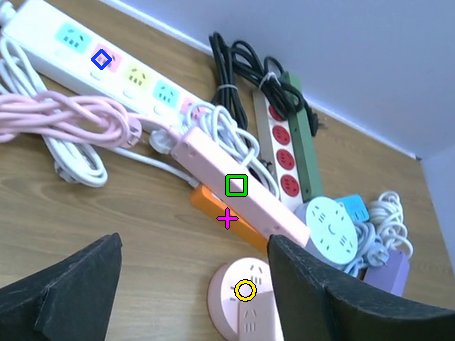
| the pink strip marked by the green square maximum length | 19.5 cm |
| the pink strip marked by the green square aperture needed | 4.7 cm |
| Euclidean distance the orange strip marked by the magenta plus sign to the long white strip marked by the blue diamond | 24.5 cm |
